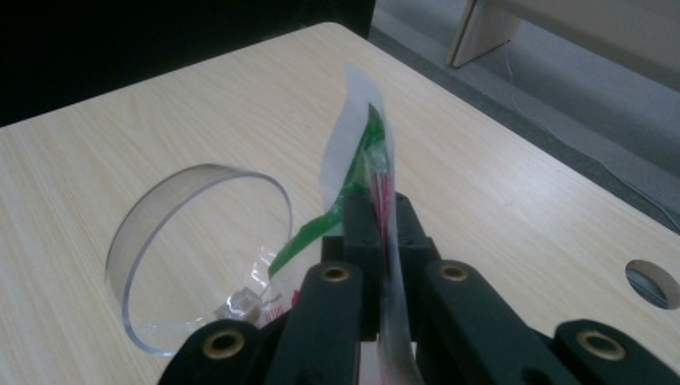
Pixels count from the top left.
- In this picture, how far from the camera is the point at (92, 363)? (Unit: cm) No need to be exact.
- Approx. 24 centimeters
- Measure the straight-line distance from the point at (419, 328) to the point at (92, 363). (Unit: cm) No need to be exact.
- Approx. 26 centimeters
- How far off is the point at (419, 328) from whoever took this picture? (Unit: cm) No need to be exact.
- Approx. 7 centimeters
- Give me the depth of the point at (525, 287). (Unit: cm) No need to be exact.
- Approx. 31 centimeters
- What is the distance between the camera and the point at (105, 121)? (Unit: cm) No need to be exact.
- Approx. 38 centimeters
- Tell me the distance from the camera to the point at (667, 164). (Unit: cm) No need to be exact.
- Approx. 142 centimeters
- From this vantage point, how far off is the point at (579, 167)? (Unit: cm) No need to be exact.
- Approx. 137 centimeters
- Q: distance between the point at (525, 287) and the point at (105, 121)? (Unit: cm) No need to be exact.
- Approx. 46 centimeters
